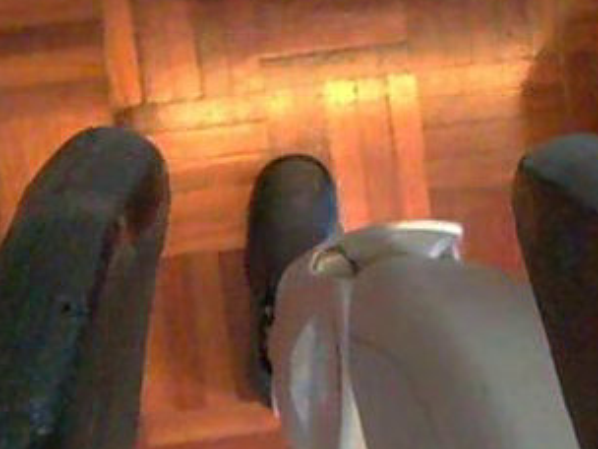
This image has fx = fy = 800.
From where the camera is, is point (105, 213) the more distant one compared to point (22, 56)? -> No.
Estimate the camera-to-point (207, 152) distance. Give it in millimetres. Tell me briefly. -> 658 millimetres, roughly.
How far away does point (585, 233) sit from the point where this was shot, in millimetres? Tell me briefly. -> Somewhere near 87 millimetres.
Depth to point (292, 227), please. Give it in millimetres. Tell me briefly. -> Depth: 625 millimetres.
